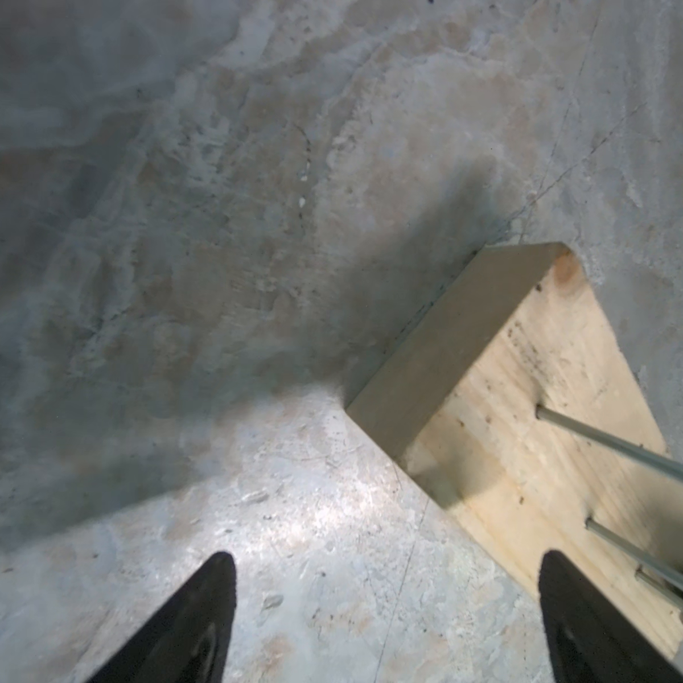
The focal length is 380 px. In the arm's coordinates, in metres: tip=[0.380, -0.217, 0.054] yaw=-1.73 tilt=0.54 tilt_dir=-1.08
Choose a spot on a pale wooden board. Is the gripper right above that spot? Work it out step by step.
Pale wooden board: pixel (513, 345)
Going straight down, the gripper lands at: (332, 483)
Gap right in the picture ≈ 0.046 m
Gap up in the picture ≈ 0.048 m
Picture right, in the arm's axes = (cos(yaw), sin(yaw)) = (cos(-1.73), sin(-1.73)) = (-0.159, -0.987)
Picture up, in the arm's axes = (-sin(yaw), cos(yaw)) = (0.987, -0.159)
Move = gap right × picture right + gap up × picture up = 0.046 × (-0.159, -0.987) + 0.048 × (0.987, -0.159) = (0.040, -0.053) m
Goal = tip + move = (0.380, -0.217) + (0.040, -0.053) = (0.420, -0.270) m
Length of the move = √(0.040² + (-0.053)²) = 0.066 m
Lined up (within 0.02 m)? 0.066 ≥ 0.02, so no
